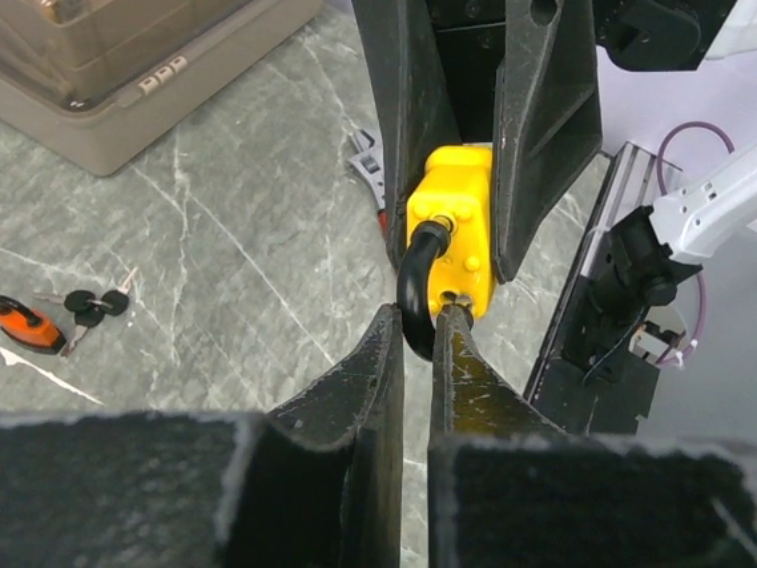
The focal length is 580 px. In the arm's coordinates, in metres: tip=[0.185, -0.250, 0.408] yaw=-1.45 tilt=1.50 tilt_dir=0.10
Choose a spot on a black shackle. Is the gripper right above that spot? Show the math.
Black shackle: pixel (413, 287)
Going straight down, the gripper lands at: (308, 541)
Gap right in the picture ~ -0.006 m, ignoring height (the point only appears right of the landing spot because of the viewpoint)
Gap up in the picture ~ 0.004 m
Picture right, in the arm's axes = (cos(yaw), sin(yaw)) = (cos(-1.45), sin(-1.45)) = (0.121, -0.993)
Picture up, in the arm's axes = (-sin(yaw), cos(yaw)) = (0.993, 0.121)
Move = gap right * picture right + gap up * picture up = -0.006 * (0.121, -0.993) + 0.004 * (0.993, 0.121) = (0.003, 0.006) m
Target = tip + move = (0.185, -0.250) + (0.003, 0.006) = (0.188, -0.244) m
Distance to move = sqrt(0.003**2 + 0.006**2) = 0.007 m
Lined up (within 0.02 m)? 0.007 < 0.02, so yes
